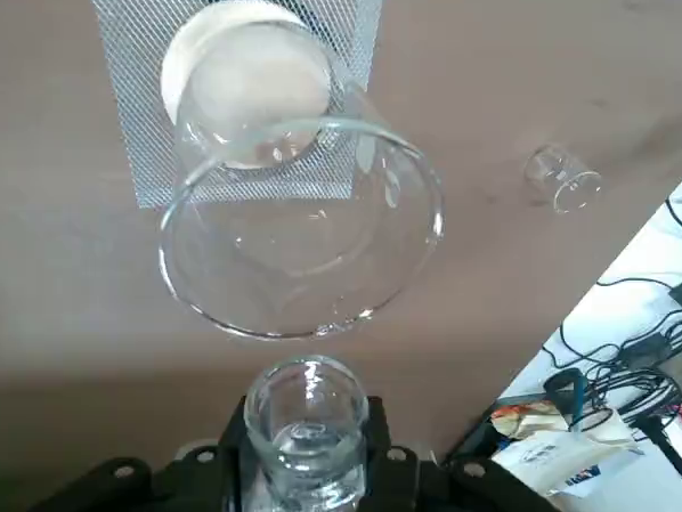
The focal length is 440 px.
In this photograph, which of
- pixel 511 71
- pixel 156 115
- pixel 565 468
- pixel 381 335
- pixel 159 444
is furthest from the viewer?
pixel 565 468

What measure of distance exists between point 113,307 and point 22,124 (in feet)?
0.687

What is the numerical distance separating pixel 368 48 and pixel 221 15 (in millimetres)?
71

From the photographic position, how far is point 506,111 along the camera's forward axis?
42.3 cm

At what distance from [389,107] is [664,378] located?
99.4 centimetres

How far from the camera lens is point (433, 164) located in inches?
17.54

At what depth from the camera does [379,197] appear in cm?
18.4

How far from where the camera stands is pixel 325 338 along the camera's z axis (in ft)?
1.959

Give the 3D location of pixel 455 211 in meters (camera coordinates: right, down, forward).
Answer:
(0.128, -0.050, 0.497)

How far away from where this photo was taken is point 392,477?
97 mm

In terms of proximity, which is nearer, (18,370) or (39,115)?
(39,115)

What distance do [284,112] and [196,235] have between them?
108 millimetres

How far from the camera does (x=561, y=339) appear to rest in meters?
0.779

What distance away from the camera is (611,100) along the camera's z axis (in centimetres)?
44.5

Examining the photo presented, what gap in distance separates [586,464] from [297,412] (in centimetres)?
108.7

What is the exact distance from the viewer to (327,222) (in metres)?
0.453

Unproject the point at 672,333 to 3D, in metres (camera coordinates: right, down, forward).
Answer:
(0.641, 0.150, 0.850)

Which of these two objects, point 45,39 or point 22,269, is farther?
point 22,269

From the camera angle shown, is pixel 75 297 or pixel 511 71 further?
pixel 75 297

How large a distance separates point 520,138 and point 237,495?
435 mm

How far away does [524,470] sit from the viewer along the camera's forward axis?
102.4cm

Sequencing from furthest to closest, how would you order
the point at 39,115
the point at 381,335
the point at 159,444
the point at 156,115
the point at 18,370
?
the point at 159,444
the point at 381,335
the point at 18,370
the point at 39,115
the point at 156,115

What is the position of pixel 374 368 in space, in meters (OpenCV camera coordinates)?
(0.052, 0.176, 0.685)
